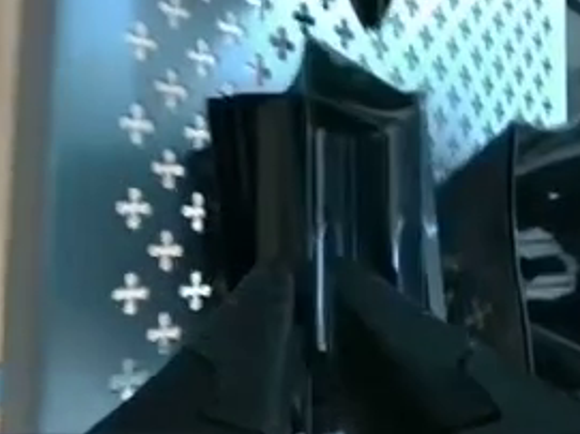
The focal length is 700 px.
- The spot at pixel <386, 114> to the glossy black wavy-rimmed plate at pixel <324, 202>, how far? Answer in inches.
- approx. 1.1 inches
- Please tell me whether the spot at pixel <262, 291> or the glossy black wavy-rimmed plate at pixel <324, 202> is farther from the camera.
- the glossy black wavy-rimmed plate at pixel <324, 202>
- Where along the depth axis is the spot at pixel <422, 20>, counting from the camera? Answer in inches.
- approx. 8.2 inches
